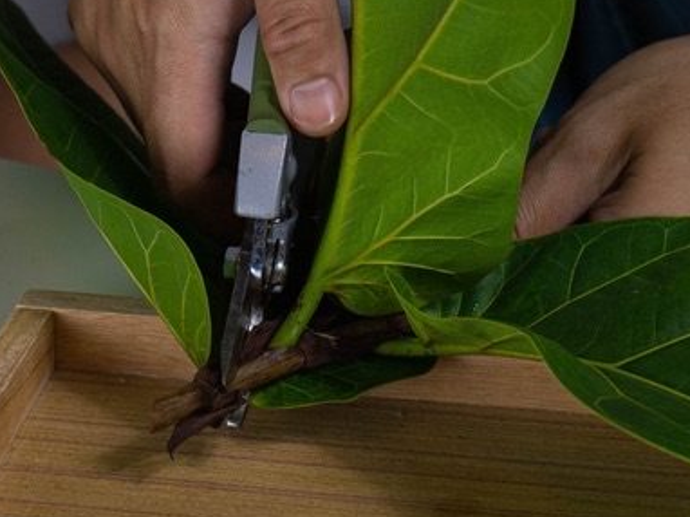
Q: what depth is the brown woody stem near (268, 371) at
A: 34.0 in
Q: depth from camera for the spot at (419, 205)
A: 33.6 in
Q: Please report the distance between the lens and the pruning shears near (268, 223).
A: 33.5 in
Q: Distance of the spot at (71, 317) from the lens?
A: 36.3 in
